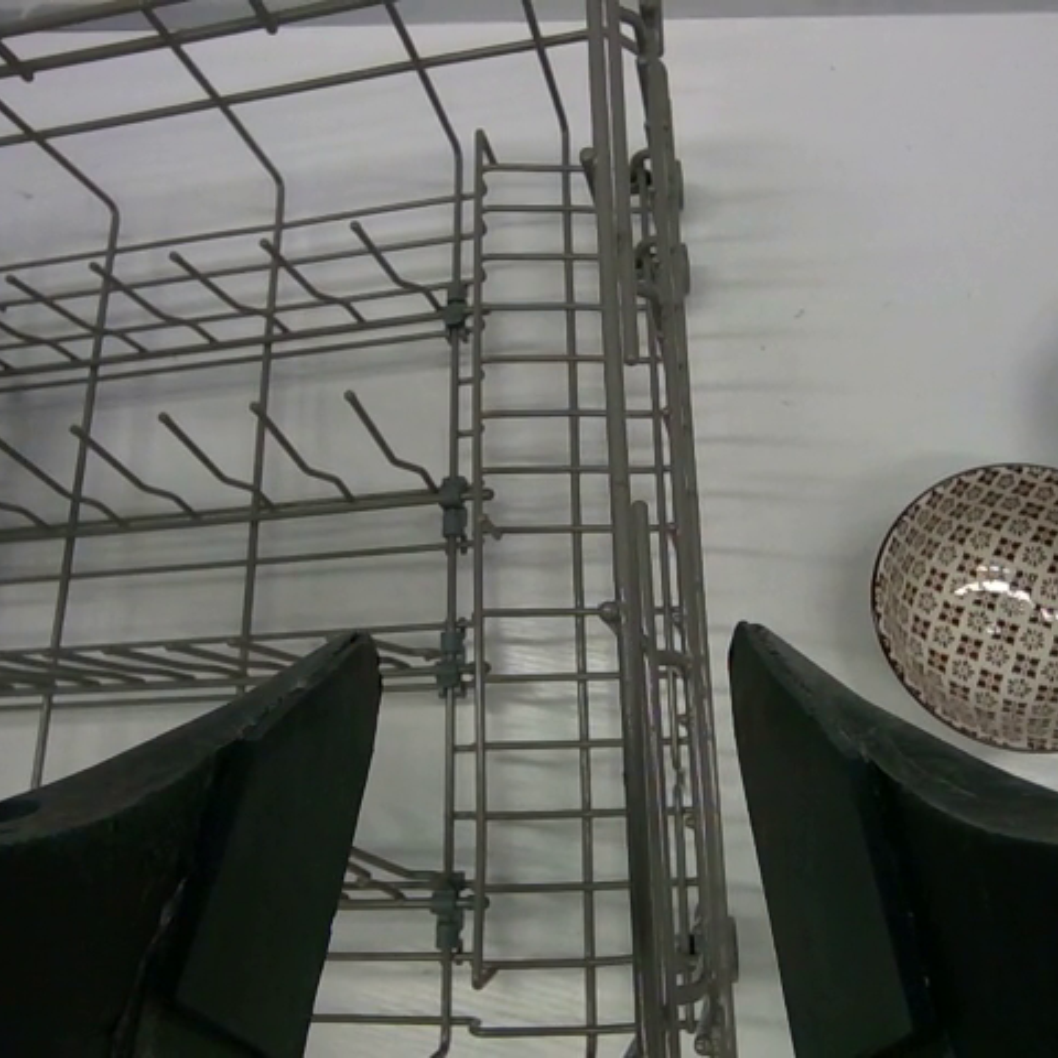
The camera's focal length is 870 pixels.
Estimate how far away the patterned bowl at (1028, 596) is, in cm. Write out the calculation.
Physical span ≈ 11.5 cm
Edge pixels: (1028, 466), (1028, 750)
Span in the image = 750 - 466 = 284 px
Distance = focal length * physical span / span in the image = 870 * 11.5 / 284 = 35.2 cm
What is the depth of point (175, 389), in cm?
49.0
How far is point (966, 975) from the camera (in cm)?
6.1
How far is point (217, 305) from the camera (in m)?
0.506
